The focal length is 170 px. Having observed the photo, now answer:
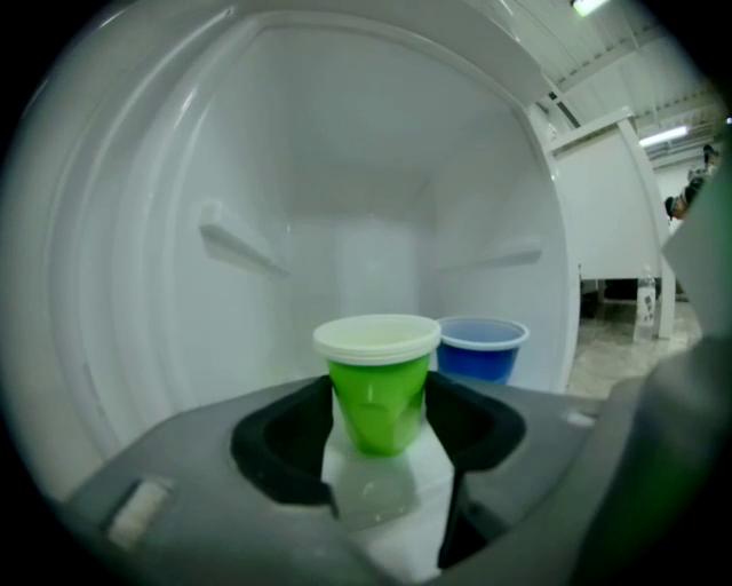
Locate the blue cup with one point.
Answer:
[479, 343]

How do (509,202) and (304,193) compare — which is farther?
(304,193)

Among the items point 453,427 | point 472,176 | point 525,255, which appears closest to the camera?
point 453,427

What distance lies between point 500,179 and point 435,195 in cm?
10.1

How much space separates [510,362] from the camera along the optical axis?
9.3 centimetres

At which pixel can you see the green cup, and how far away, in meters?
[378,390], 0.070 meters

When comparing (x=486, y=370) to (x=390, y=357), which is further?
(x=486, y=370)

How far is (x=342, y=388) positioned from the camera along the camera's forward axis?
0.248ft

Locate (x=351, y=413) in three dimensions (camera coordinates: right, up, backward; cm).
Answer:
(-1.1, -6.4, -7.8)

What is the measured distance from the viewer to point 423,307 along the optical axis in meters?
0.224

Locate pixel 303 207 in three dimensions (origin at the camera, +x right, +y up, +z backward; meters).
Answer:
(-0.078, 0.095, -0.177)

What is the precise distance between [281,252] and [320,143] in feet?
0.454

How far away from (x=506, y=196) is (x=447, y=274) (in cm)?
12.0

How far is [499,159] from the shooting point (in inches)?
5.22

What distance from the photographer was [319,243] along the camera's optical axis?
7.19 inches

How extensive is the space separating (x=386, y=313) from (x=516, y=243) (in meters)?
0.160

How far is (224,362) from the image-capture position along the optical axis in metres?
0.073

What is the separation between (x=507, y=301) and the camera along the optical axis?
0.498 ft

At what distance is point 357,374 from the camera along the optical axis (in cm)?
6.9
